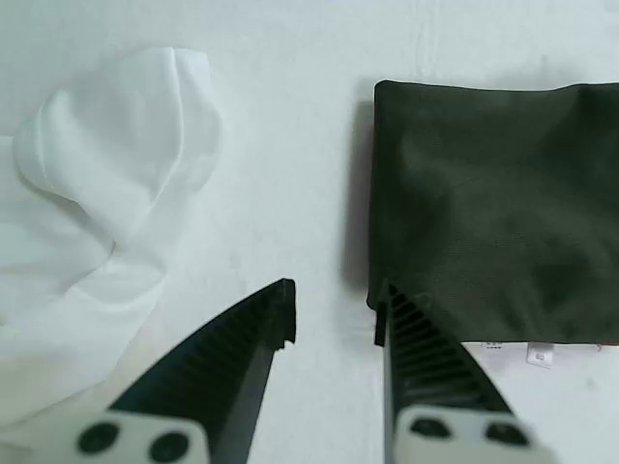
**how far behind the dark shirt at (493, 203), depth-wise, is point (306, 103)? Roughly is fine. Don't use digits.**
Four centimetres

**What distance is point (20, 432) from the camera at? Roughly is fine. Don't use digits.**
Twenty-seven centimetres

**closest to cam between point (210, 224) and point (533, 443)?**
Point (533, 443)

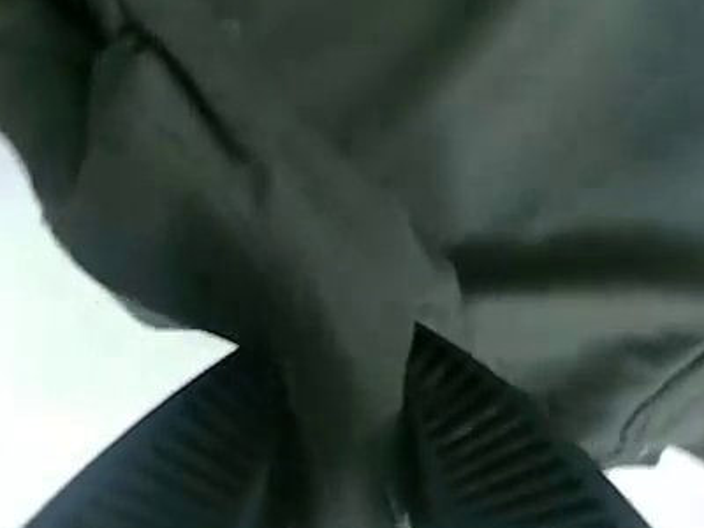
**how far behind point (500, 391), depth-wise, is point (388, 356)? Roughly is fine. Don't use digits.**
Two centimetres

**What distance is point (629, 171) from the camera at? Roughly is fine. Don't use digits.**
Sixteen centimetres

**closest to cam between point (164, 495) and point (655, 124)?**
Point (164, 495)

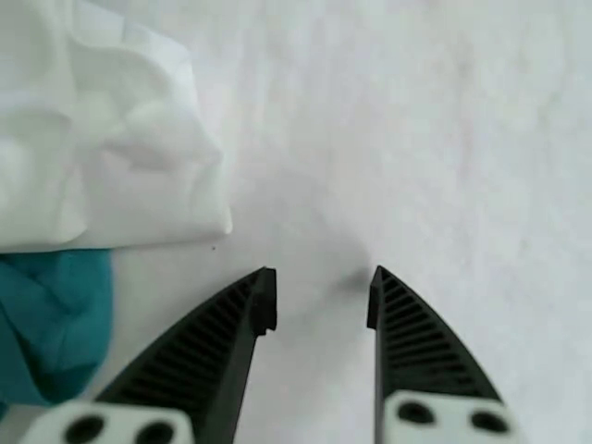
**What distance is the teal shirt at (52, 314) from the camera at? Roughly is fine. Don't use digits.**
Thirteen centimetres

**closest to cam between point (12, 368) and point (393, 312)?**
Point (393, 312)

